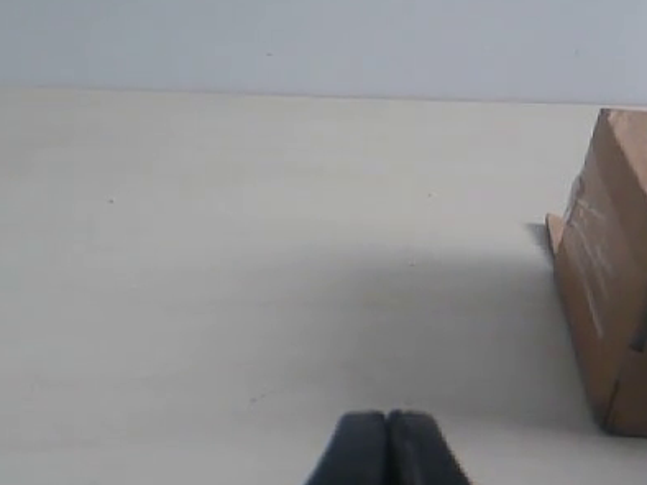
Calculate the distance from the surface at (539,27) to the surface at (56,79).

roughly 38.9 cm

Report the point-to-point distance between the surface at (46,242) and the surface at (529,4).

About 40.2 cm apart.

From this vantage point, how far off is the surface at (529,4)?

I'd estimate 63.5 cm.

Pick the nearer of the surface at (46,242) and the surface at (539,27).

The surface at (46,242), by the look of it.

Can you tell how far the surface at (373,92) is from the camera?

Its depth is about 67.7 cm.

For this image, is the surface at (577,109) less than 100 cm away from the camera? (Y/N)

Y

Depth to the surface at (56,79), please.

Depth: 67.2 cm.

